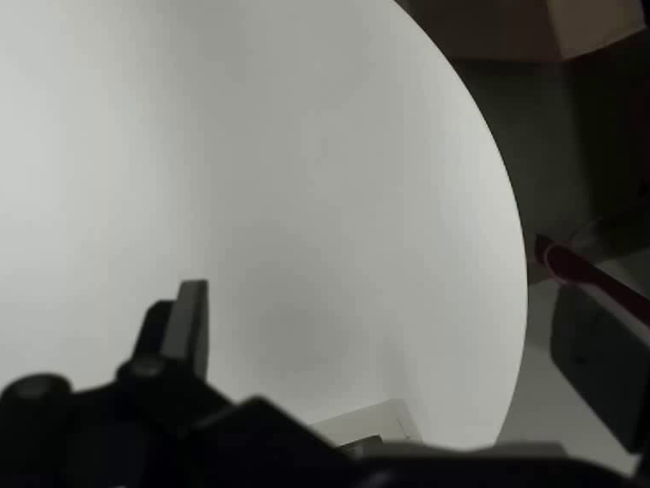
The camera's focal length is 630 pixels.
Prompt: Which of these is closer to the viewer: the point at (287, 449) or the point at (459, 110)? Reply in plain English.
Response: The point at (287, 449) is nearer.

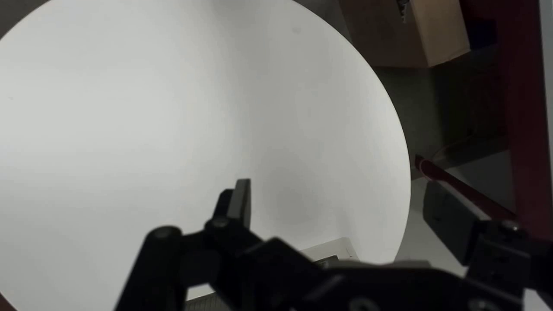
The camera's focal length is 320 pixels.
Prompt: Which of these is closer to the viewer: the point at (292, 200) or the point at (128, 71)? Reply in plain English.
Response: The point at (128, 71) is nearer.

